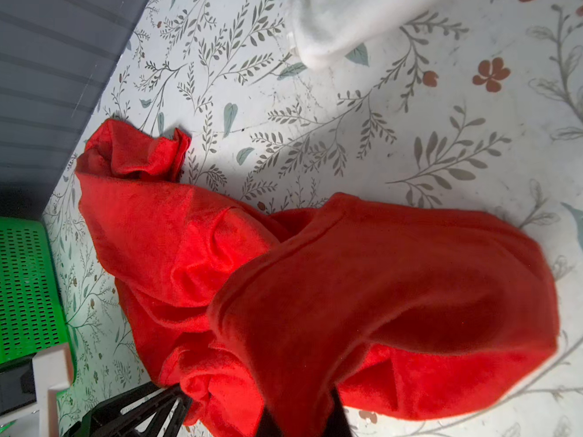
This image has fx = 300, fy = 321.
- In terms of depth, which comes first from the camera: the spot at (34,379) or the spot at (541,65)? Tell me briefly.
- It's the spot at (541,65).
- Depth estimate for the spot at (401,140), please. Tell me briefly.
- Somewhere near 181mm.
- Camera distance of the spot at (559,59)? Tell me briefly.
- 133mm, roughly.
- How far back from the lens is the spot at (170,194)? Tell me briefly.
- 287mm from the camera.
- So how far is the spot at (559,59) from the spot at (401,140)? Tell me briefly.
- roughly 81mm
- From the camera's point of view, is the spot at (185,249) or the spot at (448,392) farther away? Tell me briefly.
- The spot at (185,249) is further away.
- Estimate the real-world distance between the spot at (448,392) and the spot at (34,379). Tell me briefly.
- approx 292mm
